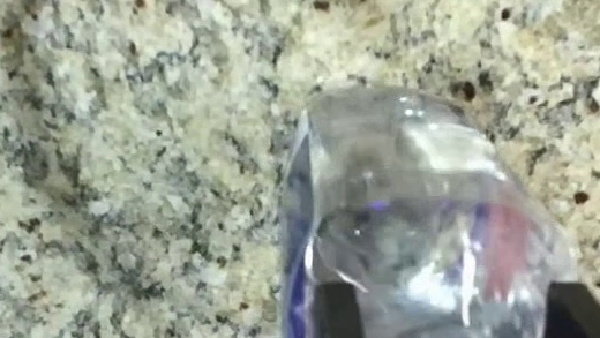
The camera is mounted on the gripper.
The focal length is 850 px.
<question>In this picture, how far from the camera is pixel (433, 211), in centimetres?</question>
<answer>17.8 cm</answer>
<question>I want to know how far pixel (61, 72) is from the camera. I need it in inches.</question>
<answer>11.8 in</answer>
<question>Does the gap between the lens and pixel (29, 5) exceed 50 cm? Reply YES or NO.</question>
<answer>NO</answer>
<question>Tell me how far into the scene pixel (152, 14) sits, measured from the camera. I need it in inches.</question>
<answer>11.6 in</answer>
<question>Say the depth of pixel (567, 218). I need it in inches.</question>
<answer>12.4 in</answer>
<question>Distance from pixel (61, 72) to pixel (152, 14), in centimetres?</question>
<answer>3.8 cm</answer>
